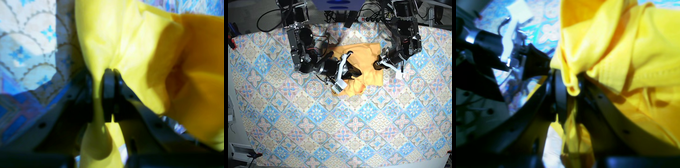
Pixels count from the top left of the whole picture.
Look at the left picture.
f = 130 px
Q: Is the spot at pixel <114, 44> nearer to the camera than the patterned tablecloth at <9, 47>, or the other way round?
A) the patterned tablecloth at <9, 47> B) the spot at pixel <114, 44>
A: A
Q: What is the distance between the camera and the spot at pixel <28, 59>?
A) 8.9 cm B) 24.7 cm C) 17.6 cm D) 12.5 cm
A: A
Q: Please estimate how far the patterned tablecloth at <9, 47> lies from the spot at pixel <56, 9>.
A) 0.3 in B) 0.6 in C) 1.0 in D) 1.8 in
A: D
